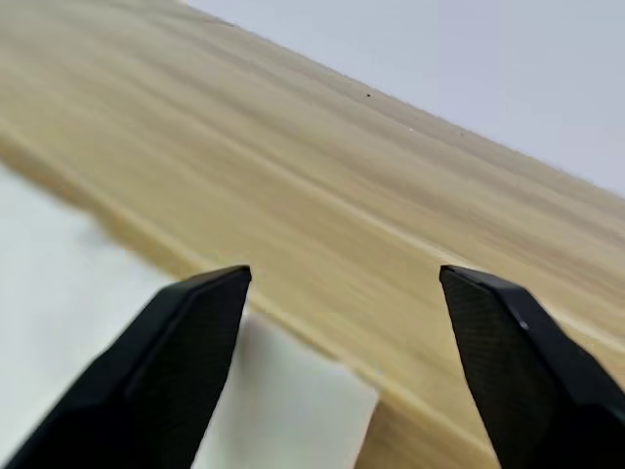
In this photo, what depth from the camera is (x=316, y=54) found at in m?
0.46

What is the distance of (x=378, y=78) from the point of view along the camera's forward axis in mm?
443

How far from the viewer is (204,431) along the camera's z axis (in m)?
0.07

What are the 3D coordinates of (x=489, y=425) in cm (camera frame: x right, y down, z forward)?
(4.0, 4.1, 6.9)

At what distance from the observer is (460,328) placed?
0.09 meters

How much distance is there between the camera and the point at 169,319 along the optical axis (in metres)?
0.06

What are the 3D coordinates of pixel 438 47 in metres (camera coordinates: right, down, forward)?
(0.159, -0.265, 0.386)

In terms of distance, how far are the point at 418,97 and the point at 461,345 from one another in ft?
1.45

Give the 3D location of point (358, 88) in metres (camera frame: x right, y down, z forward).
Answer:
(0.062, -0.240, 0.439)

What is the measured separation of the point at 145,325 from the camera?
0.06 metres

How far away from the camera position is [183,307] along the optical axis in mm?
63

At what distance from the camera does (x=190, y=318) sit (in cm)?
6.5

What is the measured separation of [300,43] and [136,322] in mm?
529

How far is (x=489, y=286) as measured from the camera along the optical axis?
0.07 metres
